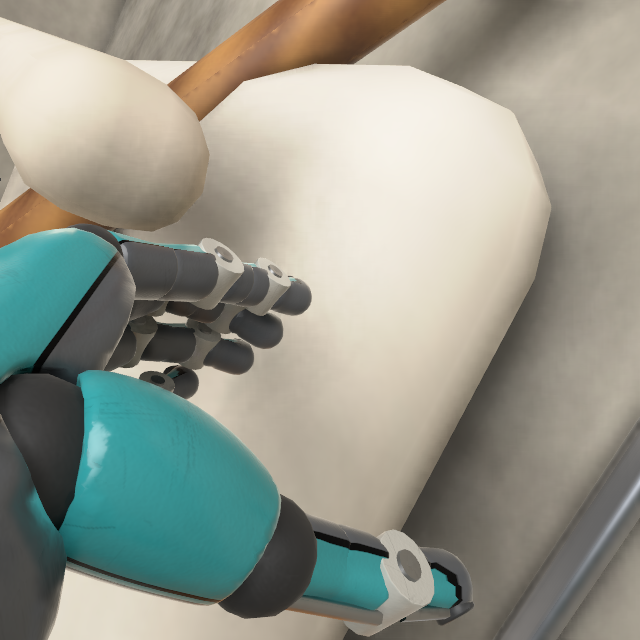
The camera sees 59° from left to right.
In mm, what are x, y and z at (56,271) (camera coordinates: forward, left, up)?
(70, 33, 6)

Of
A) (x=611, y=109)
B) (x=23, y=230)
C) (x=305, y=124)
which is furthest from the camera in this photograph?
(x=23, y=230)

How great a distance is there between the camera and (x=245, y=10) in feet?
1.766

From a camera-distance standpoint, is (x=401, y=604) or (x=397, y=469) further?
(x=397, y=469)

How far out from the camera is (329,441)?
175mm

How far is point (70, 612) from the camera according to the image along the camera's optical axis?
214 mm

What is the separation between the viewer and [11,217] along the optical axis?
283 millimetres

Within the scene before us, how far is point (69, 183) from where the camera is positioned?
12.8 centimetres

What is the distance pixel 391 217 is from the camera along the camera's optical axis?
168mm

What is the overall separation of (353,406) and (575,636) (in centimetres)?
10.6

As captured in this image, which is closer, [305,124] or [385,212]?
[385,212]

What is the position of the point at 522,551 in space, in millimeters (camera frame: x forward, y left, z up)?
(205, -73, -84)

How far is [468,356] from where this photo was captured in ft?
0.617

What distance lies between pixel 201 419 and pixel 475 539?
188 mm

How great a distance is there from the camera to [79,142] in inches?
4.85

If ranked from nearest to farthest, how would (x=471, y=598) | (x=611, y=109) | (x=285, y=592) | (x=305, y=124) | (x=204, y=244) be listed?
(x=285, y=592) < (x=471, y=598) < (x=204, y=244) < (x=305, y=124) < (x=611, y=109)

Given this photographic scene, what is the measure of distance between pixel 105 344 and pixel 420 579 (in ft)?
0.179

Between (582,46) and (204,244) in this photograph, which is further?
(582,46)

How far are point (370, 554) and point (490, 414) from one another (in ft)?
0.540

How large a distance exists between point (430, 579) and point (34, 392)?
0.061m

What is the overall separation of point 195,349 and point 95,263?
59 millimetres

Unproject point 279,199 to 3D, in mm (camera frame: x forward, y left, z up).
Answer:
(185, 13, 39)

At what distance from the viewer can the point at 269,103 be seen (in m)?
0.218
